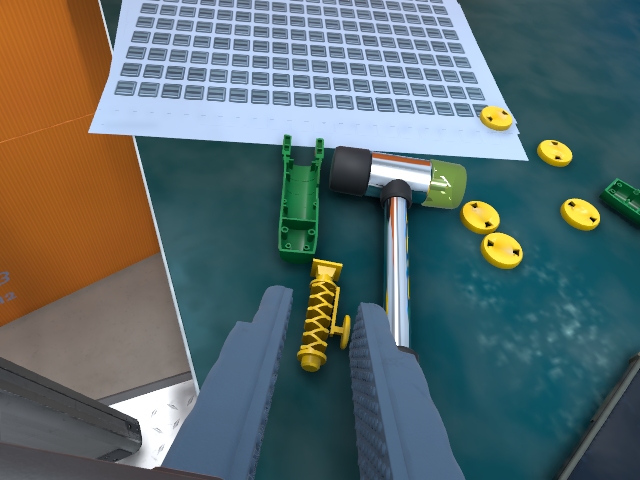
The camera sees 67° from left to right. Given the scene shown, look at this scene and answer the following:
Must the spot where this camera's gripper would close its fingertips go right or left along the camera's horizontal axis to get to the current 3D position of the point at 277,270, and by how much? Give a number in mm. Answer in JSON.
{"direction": "left", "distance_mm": 24}

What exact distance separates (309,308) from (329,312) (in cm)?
1.2

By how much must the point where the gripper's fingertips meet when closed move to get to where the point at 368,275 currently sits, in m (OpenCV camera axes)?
(0.027, -0.015, 0.064)

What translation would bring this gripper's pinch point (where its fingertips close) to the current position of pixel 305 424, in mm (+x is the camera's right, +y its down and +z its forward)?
(-7, 48, 11)

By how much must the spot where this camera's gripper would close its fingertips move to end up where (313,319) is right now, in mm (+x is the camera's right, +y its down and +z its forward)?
(-4, 4, 28)

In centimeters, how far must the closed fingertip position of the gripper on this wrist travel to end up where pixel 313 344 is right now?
2.5

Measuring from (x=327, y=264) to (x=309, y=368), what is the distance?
0.056 metres

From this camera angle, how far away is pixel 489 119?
0.372 metres

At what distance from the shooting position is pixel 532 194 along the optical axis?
1.075 feet

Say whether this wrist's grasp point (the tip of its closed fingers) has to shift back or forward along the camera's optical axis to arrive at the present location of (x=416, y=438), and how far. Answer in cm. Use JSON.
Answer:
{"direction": "back", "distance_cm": 9.4}

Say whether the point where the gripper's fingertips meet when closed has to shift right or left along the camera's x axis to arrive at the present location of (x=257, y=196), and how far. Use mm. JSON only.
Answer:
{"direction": "left", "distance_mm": 39}

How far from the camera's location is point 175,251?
264 mm

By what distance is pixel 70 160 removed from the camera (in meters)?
0.823

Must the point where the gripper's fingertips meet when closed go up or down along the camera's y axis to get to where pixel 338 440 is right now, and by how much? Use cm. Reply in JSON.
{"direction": "down", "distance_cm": 5.5}

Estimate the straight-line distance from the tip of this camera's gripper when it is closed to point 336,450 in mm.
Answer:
59

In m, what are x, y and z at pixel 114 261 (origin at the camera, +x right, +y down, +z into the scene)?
(-0.460, 0.048, 1.072)

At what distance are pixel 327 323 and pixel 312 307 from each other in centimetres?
1.1

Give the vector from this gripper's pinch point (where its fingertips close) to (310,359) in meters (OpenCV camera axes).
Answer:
(-0.005, 0.021, 0.018)

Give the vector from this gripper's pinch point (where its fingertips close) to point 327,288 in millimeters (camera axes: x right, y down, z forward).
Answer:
(3, -9, 46)

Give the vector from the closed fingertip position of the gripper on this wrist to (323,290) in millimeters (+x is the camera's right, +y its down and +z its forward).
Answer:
(1, -9, 40)
